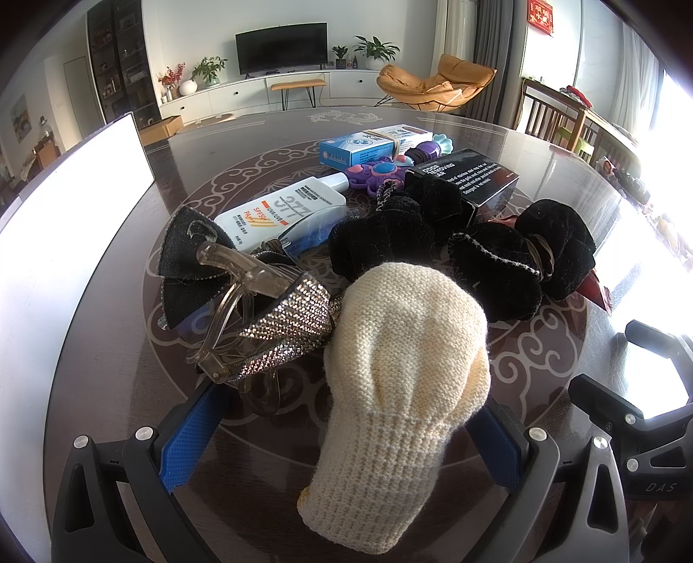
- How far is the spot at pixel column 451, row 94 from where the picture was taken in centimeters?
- Roughly 125.3 centimetres.
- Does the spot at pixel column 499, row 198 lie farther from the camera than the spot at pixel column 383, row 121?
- No.
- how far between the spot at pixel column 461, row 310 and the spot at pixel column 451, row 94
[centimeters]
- Roughly 192.4 centimetres.
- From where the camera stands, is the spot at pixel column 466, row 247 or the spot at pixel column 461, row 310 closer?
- The spot at pixel column 461, row 310.
